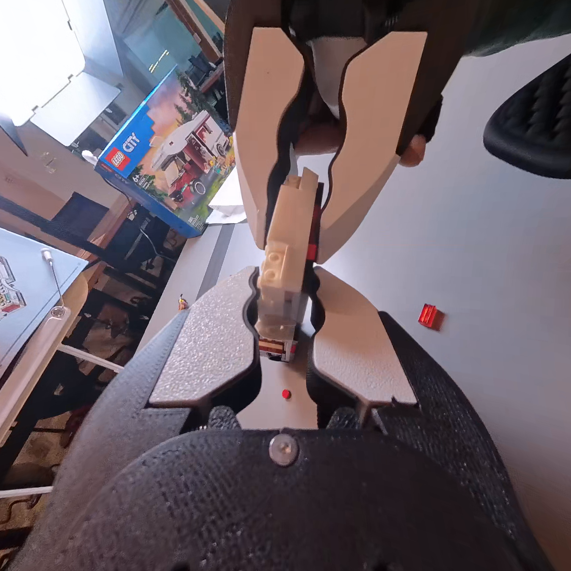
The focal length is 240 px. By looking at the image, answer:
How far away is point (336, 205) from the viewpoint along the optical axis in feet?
0.341

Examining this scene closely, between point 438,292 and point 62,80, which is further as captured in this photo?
point 62,80

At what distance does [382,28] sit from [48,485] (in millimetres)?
2075

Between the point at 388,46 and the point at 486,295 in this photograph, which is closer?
the point at 388,46

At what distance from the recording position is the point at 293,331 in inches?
4.70

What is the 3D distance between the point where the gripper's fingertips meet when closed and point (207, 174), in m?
0.512

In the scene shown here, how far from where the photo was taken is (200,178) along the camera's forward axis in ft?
1.793

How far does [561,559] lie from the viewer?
0.360ft

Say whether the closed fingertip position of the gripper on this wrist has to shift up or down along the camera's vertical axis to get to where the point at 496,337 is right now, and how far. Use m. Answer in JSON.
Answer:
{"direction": "down", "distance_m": 0.044}

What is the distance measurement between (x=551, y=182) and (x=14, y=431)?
1893mm

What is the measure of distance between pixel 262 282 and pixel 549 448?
17.6 cm

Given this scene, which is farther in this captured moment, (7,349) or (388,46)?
(7,349)

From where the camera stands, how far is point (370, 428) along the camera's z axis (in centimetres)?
6.4

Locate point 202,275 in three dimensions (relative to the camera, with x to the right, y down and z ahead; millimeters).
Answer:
(-160, -19, 462)

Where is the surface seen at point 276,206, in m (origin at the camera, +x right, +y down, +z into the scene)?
(-0.004, -0.035, 0.105)

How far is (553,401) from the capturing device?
133 millimetres

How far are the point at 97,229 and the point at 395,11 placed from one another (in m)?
2.226

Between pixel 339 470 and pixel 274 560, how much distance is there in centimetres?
1.7

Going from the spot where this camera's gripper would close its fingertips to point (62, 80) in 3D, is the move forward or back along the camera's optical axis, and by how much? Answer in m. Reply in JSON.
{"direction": "forward", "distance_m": 0.326}

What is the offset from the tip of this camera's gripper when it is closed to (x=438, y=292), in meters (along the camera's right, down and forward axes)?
(0.126, 0.015, 0.053)

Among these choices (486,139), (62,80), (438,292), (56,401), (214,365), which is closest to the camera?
(214,365)

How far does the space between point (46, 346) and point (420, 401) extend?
357 mm

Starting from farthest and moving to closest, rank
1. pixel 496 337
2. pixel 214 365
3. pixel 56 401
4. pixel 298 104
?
pixel 56 401 → pixel 496 337 → pixel 298 104 → pixel 214 365

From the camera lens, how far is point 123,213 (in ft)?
4.979

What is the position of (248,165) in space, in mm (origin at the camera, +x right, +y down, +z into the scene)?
(-17, -56, 111)

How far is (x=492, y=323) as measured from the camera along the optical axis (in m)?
0.166

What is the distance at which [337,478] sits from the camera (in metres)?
0.046
